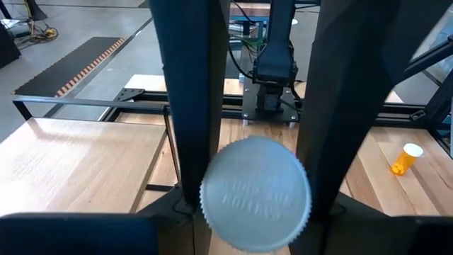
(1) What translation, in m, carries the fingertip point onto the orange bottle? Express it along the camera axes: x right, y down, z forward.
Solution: [0.304, 0.035, 0.292]
